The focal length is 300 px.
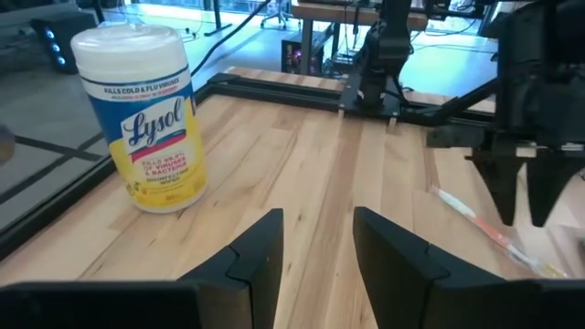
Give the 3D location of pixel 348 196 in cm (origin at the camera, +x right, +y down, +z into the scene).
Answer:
(7.9, 4.2, 42.9)

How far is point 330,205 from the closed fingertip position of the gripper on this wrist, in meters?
0.308

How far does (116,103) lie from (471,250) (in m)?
0.431

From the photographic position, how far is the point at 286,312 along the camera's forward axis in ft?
0.955

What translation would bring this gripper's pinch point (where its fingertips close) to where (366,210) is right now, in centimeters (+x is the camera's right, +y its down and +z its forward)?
(1.5, -0.4, -0.8)

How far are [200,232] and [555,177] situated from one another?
0.383 metres

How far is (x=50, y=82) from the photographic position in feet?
9.484

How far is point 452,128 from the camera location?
0.272 meters

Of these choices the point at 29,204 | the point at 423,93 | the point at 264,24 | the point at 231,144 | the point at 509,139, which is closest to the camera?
the point at 509,139

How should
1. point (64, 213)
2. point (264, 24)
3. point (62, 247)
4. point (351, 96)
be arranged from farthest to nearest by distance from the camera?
1. point (264, 24)
2. point (351, 96)
3. point (64, 213)
4. point (62, 247)

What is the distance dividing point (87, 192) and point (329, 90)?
1.705 feet

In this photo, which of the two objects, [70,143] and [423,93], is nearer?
[423,93]

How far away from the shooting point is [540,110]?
261 millimetres

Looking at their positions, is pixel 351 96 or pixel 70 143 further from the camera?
pixel 70 143

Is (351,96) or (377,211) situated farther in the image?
(351,96)

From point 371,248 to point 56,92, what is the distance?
3.541 m

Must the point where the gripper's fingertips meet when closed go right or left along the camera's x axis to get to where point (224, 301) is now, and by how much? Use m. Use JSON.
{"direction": "left", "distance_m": 0.020}

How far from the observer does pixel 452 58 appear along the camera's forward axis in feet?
11.198

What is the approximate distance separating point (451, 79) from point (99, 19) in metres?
4.336

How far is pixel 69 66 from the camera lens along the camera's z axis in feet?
10.024

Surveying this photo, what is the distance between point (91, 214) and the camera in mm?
385

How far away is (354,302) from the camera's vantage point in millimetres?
302

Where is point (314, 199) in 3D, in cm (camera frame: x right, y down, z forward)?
(2.9, 4.6, 42.1)

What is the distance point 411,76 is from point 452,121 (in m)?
2.611

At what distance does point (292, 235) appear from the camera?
0.368 meters

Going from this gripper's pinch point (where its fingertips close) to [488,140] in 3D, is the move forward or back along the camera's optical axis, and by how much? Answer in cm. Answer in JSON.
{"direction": "forward", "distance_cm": 17.0}

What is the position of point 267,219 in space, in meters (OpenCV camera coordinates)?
(-0.008, 0.016, 0.093)
